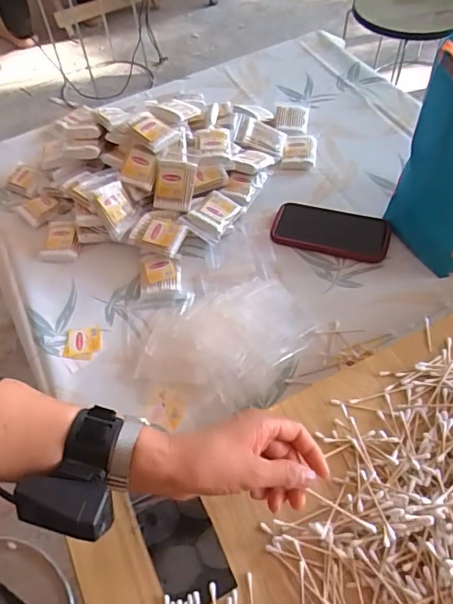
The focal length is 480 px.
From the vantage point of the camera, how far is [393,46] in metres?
1.863

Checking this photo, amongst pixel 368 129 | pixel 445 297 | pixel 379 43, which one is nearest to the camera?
pixel 445 297

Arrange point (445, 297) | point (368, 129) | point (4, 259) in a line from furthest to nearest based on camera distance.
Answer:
point (368, 129)
point (4, 259)
point (445, 297)

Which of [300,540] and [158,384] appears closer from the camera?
[300,540]

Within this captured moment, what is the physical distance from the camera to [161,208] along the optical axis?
0.744m

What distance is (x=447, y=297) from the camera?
66.9cm

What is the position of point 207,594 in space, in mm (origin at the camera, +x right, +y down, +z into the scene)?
(-17, 256, 422)

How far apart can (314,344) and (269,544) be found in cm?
26.3

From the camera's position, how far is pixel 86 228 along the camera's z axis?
73.2 cm

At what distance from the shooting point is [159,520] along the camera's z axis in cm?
46.2

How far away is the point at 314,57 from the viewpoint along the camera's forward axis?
102.8 cm

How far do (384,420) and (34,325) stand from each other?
1.540ft

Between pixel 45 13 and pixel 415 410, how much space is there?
234.0 centimetres

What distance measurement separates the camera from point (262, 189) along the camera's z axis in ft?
2.607

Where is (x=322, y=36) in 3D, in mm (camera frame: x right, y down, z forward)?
(221, -612, 1113)

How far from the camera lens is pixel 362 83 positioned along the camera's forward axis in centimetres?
98.2

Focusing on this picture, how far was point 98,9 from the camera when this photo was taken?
2018 mm

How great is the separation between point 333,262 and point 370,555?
40.4 cm

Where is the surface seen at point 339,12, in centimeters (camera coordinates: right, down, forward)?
(47.7, -122.0, 203.6)

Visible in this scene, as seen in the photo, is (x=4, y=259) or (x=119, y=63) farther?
(x=119, y=63)

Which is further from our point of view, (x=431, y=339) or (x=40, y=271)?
(x=40, y=271)

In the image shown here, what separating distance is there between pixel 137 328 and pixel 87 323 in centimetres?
7.1

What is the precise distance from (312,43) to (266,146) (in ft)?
1.386
